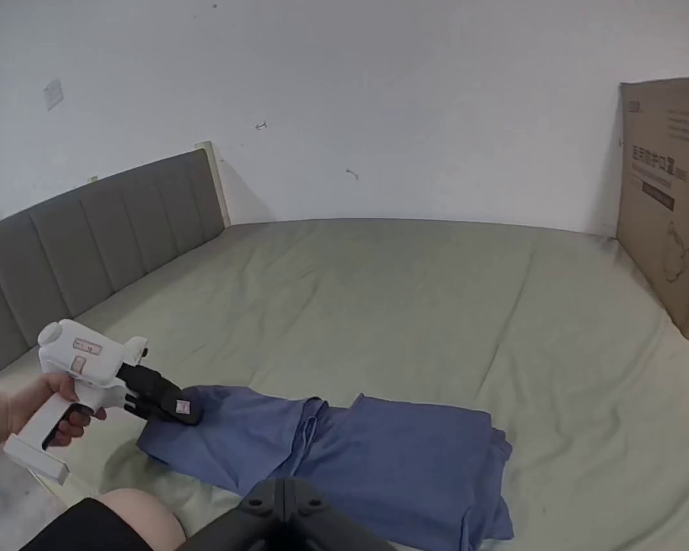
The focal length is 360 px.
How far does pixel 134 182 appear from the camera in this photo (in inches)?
41.25

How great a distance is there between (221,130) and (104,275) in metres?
0.778

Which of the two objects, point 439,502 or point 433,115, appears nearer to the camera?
point 439,502

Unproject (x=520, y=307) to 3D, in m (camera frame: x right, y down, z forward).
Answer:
(0.346, 0.052, 0.664)

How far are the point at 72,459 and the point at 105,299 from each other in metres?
0.681

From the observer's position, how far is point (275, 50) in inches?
46.07

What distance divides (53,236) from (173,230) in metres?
0.469

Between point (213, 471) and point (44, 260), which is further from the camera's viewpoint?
point (44, 260)

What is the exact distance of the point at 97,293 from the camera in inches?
36.19

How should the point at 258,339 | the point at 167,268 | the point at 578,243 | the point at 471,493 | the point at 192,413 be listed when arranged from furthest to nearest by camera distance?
the point at 167,268 > the point at 578,243 > the point at 258,339 > the point at 192,413 > the point at 471,493

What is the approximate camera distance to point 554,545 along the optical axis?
0.836 ft

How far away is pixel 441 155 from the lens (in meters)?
1.164

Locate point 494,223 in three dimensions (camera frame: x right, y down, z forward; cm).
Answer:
(49.8, -18.2, 115.3)

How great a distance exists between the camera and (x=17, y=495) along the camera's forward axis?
0.719m

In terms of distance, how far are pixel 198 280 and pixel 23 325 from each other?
51.3 centimetres

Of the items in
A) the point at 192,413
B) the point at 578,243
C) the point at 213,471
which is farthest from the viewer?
the point at 578,243

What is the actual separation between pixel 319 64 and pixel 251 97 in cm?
30.5

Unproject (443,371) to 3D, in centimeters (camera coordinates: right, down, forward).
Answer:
(15.0, 13.8, 51.7)

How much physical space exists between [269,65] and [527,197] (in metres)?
1.004

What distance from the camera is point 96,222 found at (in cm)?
91.3

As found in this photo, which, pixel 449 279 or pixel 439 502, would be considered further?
pixel 449 279

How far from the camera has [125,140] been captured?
1.548 meters

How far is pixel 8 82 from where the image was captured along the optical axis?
1.611m
